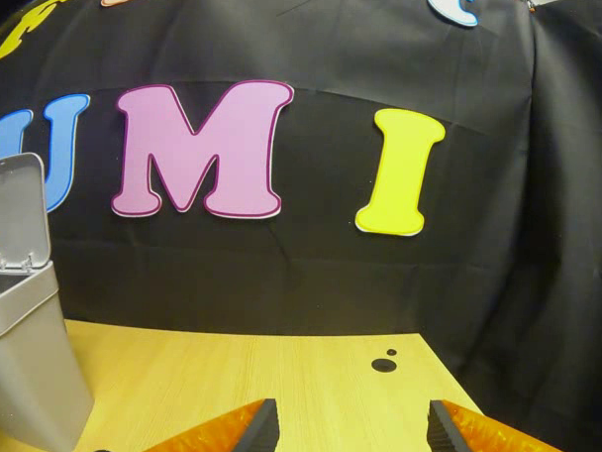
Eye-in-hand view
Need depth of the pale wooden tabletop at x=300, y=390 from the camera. approximately 45.7 centimeters
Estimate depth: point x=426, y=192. approximately 60.7 centimeters
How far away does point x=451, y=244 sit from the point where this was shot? approximately 64.2 centimeters
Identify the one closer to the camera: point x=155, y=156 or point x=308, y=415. point x=308, y=415
